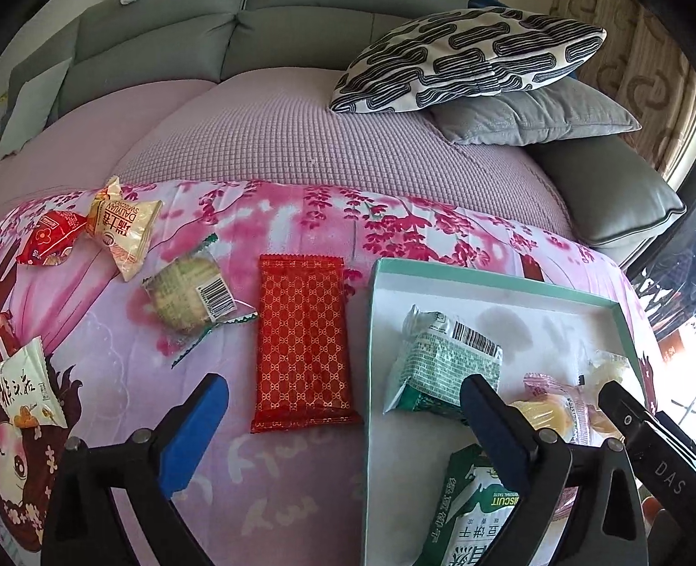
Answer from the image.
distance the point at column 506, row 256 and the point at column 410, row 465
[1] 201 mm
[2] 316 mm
[1] 201 mm

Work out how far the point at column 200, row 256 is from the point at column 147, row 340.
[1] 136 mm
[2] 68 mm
[2] 68 mm

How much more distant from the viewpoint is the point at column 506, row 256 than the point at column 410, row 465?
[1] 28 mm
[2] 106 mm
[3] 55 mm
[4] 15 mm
[2] 106 mm

